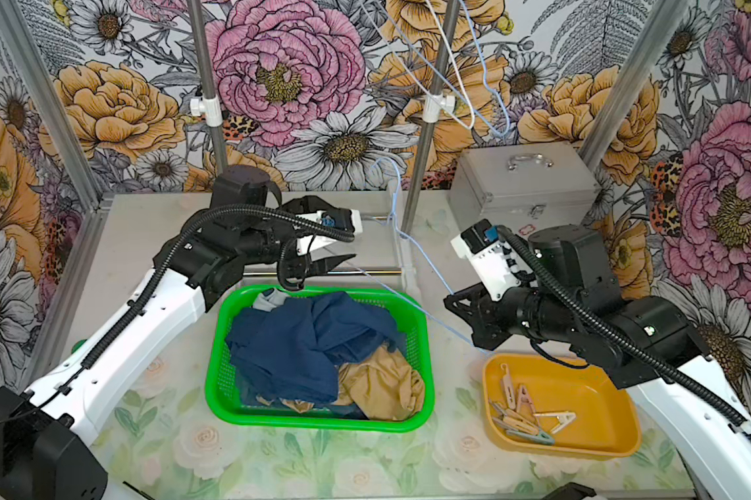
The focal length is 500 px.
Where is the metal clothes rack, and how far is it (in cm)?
(439, 107), 81.6 cm
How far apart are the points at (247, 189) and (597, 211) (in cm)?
95.6
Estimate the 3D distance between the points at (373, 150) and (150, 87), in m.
0.514
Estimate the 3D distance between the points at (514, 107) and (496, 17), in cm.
22.0
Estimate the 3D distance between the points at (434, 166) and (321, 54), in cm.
40.5
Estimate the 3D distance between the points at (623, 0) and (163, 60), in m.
0.877
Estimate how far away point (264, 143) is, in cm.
115.8
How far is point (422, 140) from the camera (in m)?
0.882
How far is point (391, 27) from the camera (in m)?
0.957
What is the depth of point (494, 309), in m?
0.597
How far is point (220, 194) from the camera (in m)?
0.569
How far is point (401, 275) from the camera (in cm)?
104.8
